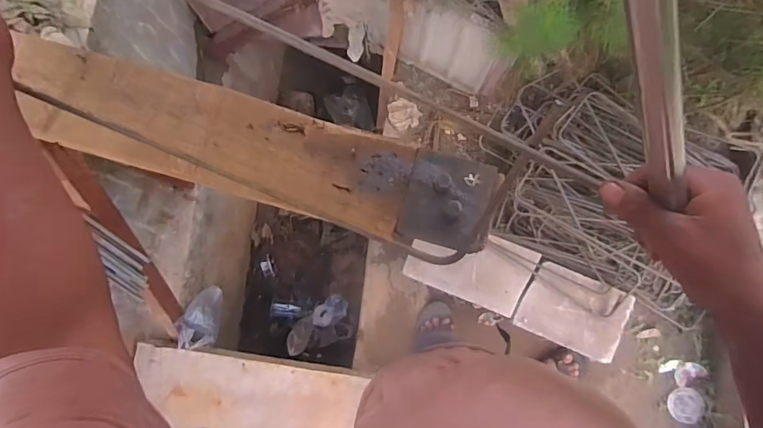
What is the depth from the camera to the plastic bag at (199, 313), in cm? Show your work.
Opposite edges: (208, 286), (201, 347)
Actual size across the view ≈ 18.7 cm
Size in the image = √((208 − 201)² + (347 − 286)²) = 61 px
Focal length ≈ 470 px
Depth = focal length × actual size ÷ size in the image = 470 × 18.7 ÷ 61 = 144.1 cm
